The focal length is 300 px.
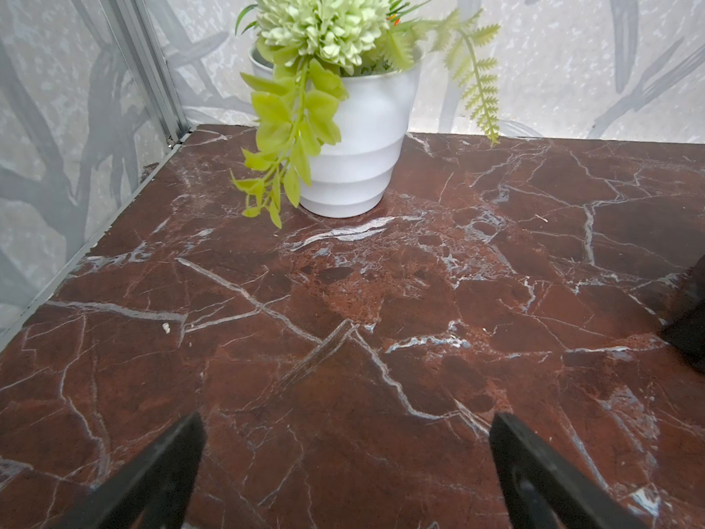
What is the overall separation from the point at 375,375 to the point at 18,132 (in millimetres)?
361

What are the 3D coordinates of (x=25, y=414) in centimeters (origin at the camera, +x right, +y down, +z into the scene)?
(-18.5, 7.9, 16.4)

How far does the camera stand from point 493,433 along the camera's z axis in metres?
0.097

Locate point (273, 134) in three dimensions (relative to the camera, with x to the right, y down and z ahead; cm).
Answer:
(-3.7, -5.6, 13.7)

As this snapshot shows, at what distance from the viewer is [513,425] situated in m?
0.086

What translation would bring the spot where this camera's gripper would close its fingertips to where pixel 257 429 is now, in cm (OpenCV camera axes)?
(-5.0, 3.4, 6.8)

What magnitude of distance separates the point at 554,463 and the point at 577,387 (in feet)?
0.467

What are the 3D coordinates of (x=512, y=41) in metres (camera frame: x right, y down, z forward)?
(0.190, -0.249, 0.356)

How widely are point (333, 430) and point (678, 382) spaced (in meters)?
0.211

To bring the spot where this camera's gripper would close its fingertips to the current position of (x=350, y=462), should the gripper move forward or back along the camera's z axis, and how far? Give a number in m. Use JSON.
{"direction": "forward", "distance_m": 0.059}

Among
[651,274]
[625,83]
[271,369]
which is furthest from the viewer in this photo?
[625,83]

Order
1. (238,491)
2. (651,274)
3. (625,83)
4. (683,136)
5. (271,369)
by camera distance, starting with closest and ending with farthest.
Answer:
1. (238,491)
2. (271,369)
3. (651,274)
4. (625,83)
5. (683,136)

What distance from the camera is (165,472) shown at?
0.074 m

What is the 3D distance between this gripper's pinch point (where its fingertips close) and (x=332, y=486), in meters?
0.074

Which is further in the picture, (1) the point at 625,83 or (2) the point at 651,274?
(1) the point at 625,83

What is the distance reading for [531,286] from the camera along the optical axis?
23.0cm

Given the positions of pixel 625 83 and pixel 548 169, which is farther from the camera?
pixel 625 83

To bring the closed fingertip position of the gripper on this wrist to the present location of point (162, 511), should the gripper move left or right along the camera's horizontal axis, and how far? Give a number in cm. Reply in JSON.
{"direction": "left", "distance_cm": 4.8}

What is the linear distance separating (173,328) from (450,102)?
1.347 ft

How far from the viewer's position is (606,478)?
152 millimetres

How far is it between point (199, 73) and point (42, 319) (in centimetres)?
33.6

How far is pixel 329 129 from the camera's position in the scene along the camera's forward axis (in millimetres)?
138

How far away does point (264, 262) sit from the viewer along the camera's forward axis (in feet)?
0.792

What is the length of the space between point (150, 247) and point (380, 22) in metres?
0.236

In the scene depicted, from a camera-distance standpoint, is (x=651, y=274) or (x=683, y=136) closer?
(x=651, y=274)

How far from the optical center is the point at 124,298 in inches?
8.54

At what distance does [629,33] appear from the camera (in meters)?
0.346
